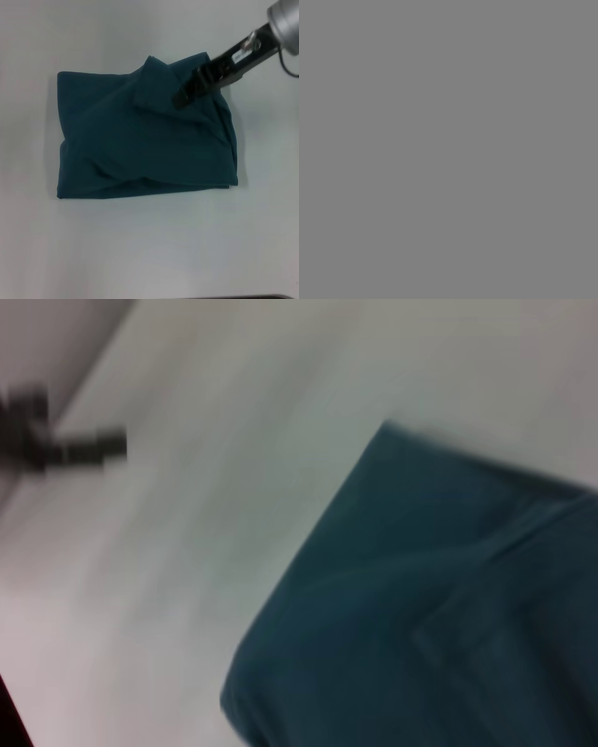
The picture puts the shirt @ [439, 617] at a depth of 309 millimetres.
Checking point [191, 430] against point [387, 621], the farther from the camera turns out to be point [191, 430].
Looking through the camera, point [309, 408] is about 454 millimetres away.
In this image, the depth of point [524, 535] is roughly 305 millimetres.
As for point [28, 668] and point [444, 593], the farther away is point [28, 668].
From where the picture was taken, point [448, 564] is about 315 millimetres away.
A string stretched from point [387, 621] to the shirt @ [439, 617] would measure 30 millimetres.
The actual distance between point [524, 535] and point [191, 430] is close to 338 millimetres.
